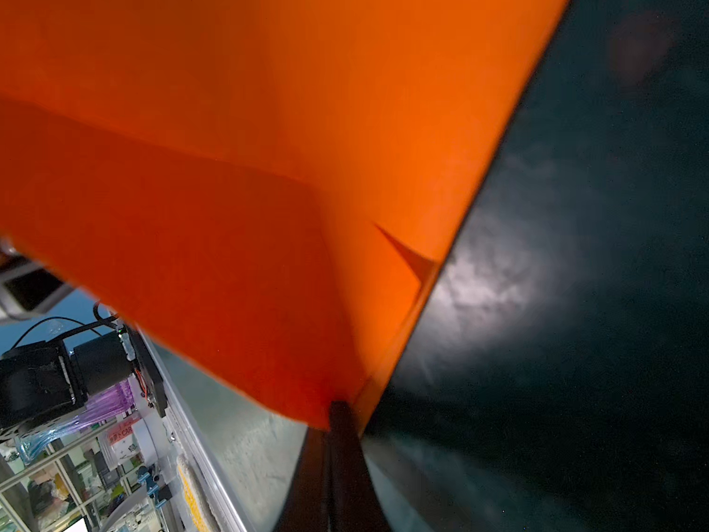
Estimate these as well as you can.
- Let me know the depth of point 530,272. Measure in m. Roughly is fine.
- 0.05 metres
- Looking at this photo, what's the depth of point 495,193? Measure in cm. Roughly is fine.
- 5 centimetres
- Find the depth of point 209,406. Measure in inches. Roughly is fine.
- 8 inches
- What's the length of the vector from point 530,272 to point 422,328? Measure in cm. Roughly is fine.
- 2 centimetres
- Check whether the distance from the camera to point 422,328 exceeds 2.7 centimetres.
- Yes
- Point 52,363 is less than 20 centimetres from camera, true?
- No
